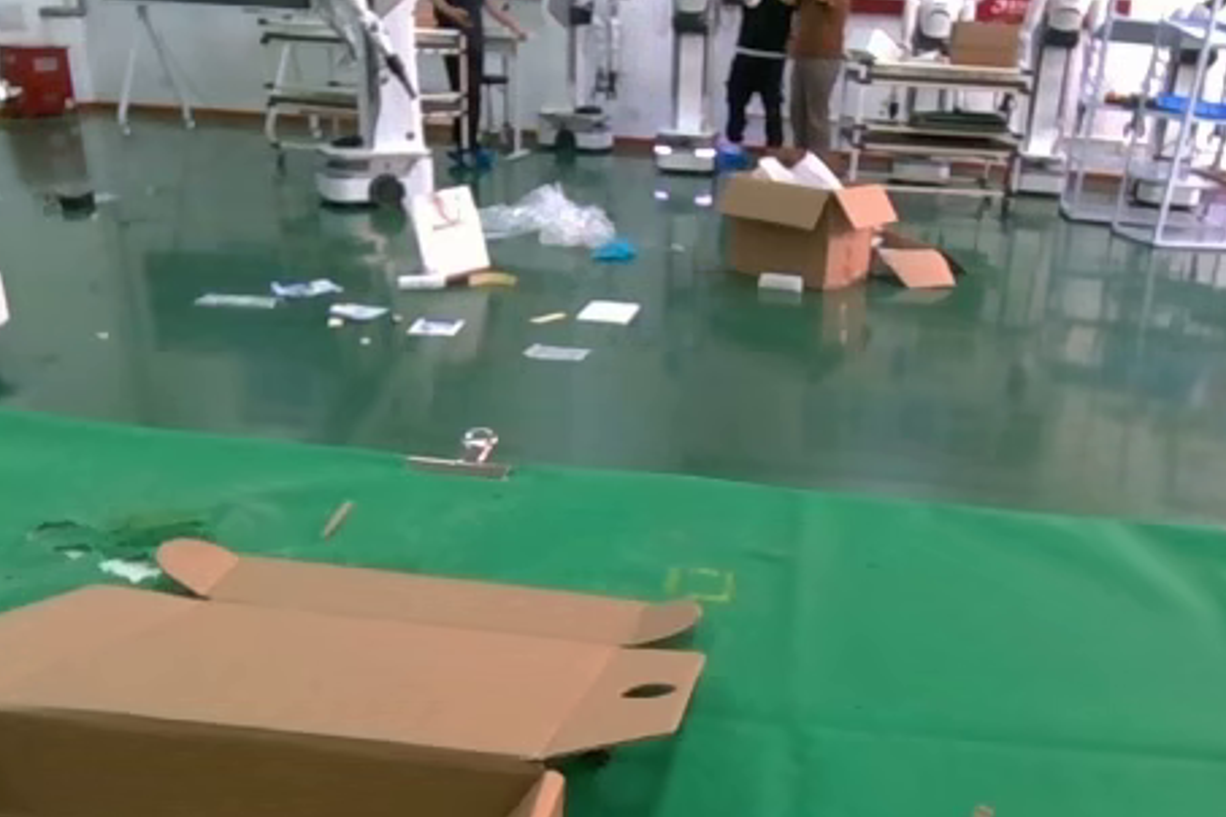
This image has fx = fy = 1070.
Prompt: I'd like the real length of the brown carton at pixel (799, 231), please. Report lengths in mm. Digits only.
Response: 596

